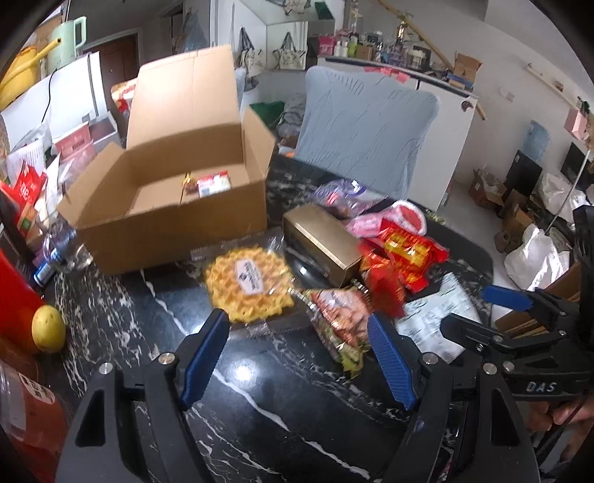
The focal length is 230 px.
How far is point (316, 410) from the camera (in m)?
0.152
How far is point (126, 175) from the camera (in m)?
0.311
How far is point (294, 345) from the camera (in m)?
0.192
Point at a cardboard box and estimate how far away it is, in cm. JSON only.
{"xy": [308, 227], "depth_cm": 24.2}
